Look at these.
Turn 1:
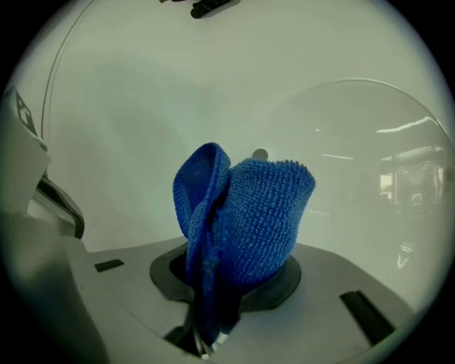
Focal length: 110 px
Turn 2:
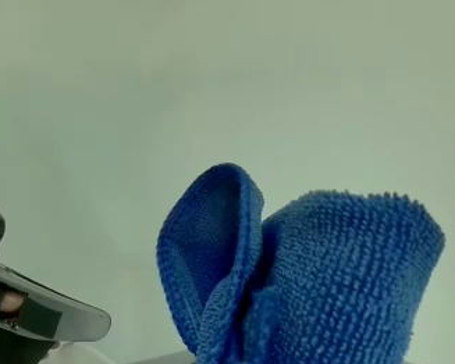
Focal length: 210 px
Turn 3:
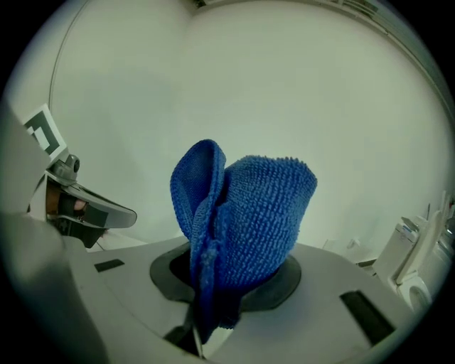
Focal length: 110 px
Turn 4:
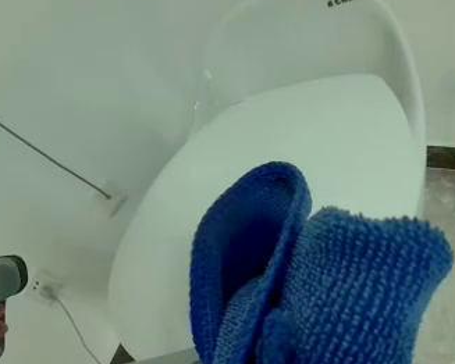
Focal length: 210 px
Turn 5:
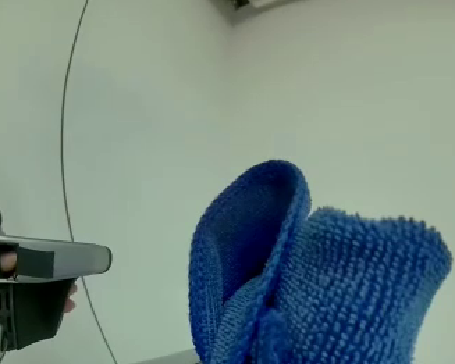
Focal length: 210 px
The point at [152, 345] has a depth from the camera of 592 mm.
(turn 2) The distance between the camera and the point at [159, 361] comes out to 66 mm.
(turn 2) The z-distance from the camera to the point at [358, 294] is 36 mm.
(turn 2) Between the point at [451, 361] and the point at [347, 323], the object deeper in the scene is the point at [451, 361].
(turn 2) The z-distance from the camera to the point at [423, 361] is 179 mm.
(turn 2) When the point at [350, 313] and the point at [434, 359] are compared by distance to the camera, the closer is the point at [350, 313].
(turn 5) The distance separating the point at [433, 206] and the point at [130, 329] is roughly 1183 mm.
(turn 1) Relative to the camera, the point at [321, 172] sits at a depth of 277 mm.
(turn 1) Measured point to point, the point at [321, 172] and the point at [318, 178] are 19 mm apart.
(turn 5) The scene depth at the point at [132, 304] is 593 mm.
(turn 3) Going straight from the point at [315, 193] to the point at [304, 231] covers 263 mm.
